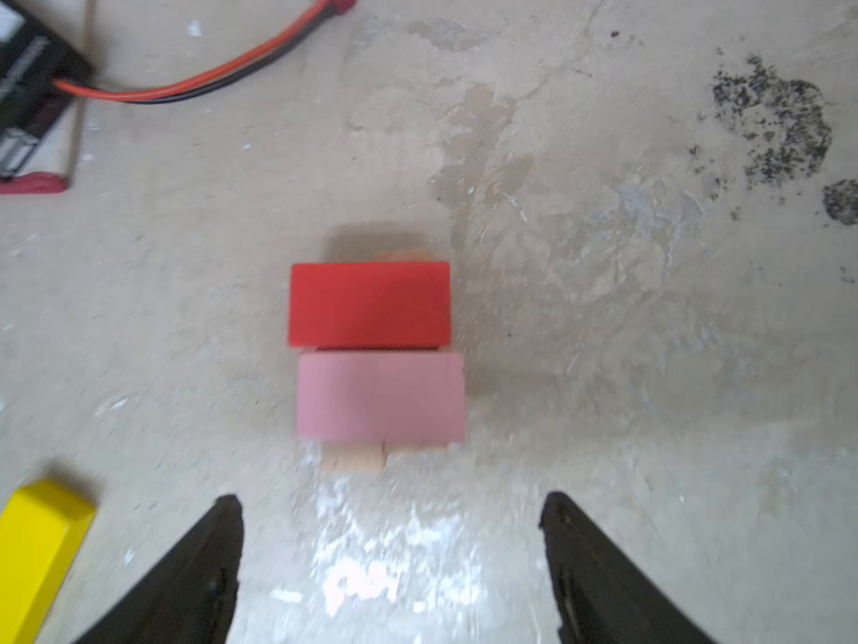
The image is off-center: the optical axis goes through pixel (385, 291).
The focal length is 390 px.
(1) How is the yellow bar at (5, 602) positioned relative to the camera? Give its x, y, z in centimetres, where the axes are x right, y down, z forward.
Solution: (-14.9, 11.1, 15.0)
